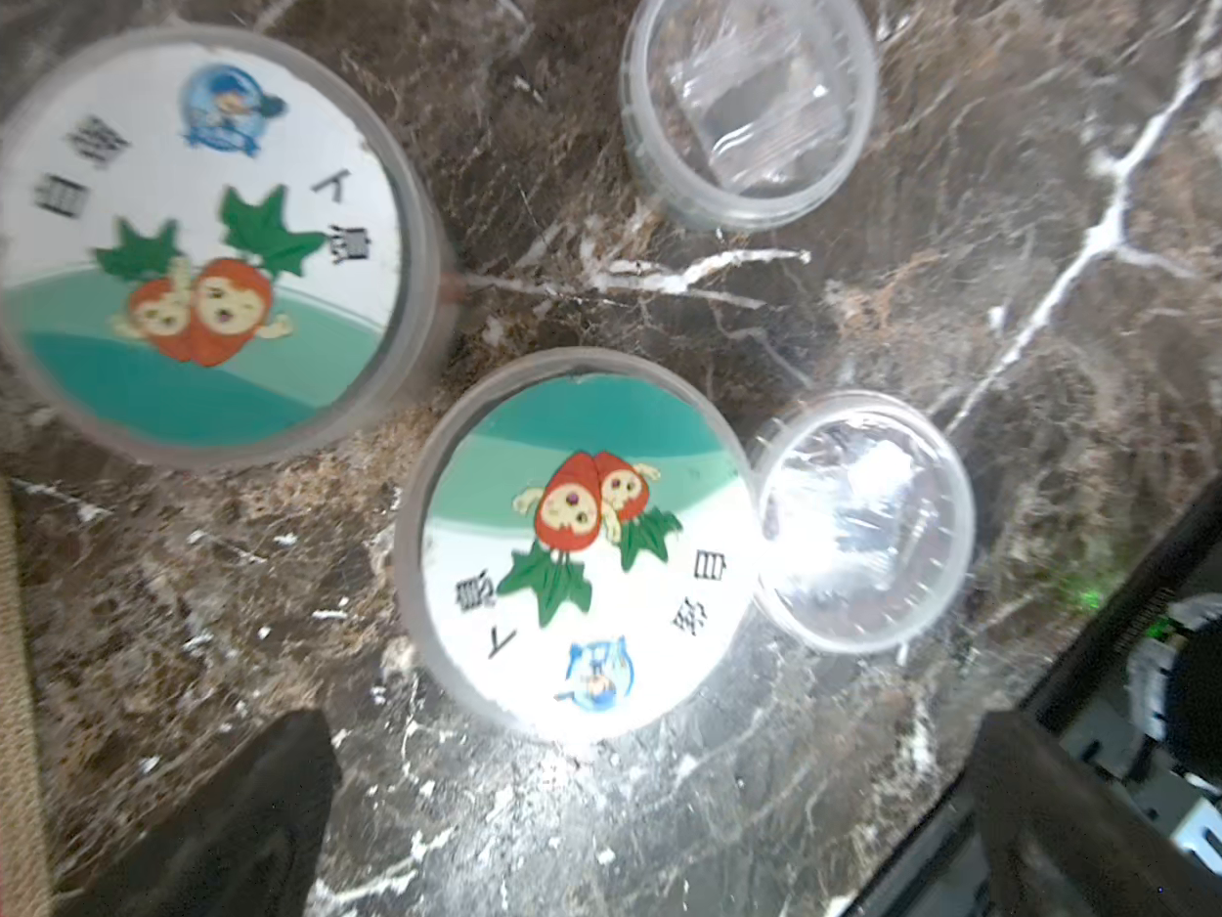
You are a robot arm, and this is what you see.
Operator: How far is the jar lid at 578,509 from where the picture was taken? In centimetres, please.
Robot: About 14.7 centimetres
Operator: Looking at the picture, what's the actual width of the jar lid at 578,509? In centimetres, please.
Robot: About 8.1 centimetres
